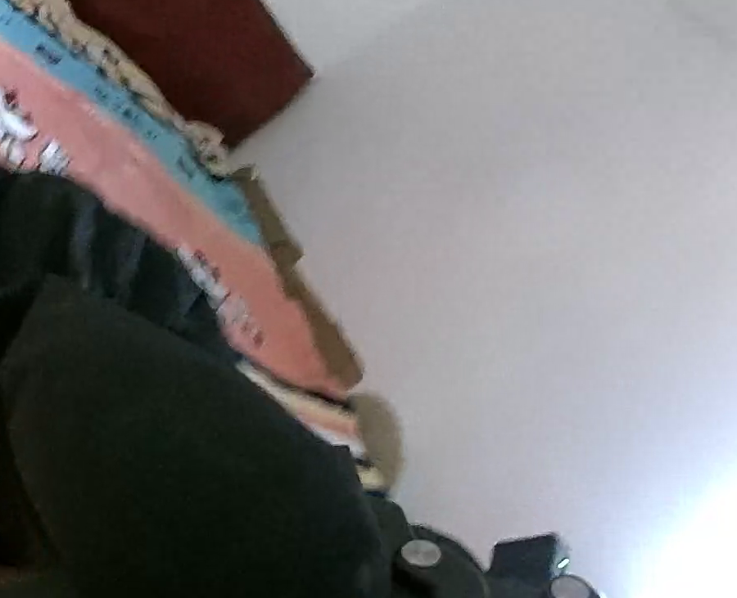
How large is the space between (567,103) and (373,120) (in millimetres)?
683

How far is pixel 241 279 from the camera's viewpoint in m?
1.209

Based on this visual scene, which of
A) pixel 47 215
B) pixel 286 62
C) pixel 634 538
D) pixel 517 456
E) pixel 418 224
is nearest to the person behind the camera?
pixel 47 215

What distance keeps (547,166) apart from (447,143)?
33.9 centimetres

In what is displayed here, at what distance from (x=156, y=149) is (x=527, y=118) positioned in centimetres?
111.1

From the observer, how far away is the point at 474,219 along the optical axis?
1.385 m

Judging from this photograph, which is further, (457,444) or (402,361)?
(402,361)

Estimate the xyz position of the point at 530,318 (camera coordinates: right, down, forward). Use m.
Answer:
(0.401, 0.044, 1.198)

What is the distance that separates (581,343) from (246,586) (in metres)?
1.185

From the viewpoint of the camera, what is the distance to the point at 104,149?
87.5 cm

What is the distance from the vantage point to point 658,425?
967 mm

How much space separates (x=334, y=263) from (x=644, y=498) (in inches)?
41.96

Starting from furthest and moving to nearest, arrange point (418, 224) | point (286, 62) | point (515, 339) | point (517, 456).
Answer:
point (286, 62) > point (418, 224) > point (515, 339) > point (517, 456)

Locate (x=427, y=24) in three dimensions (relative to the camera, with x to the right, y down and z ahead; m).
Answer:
(0.295, -1.127, 1.866)

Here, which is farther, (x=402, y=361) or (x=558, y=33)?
(x=558, y=33)

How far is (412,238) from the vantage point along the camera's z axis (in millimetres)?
1438

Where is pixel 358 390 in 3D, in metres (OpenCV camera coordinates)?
(-0.024, 0.236, 1.293)

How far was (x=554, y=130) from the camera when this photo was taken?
1405 millimetres

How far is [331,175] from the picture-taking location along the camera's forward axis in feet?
5.518

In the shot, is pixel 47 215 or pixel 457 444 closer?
pixel 47 215

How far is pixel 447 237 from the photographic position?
1.393 metres

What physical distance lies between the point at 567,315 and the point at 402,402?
461mm

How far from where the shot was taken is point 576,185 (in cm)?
129.8
